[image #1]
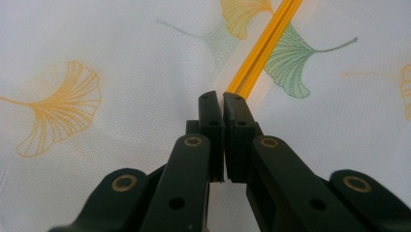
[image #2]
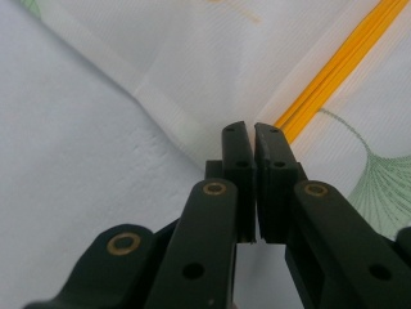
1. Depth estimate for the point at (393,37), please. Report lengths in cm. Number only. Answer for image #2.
12.7
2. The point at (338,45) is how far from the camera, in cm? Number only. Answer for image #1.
12.9
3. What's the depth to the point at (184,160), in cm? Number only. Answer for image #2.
13.0
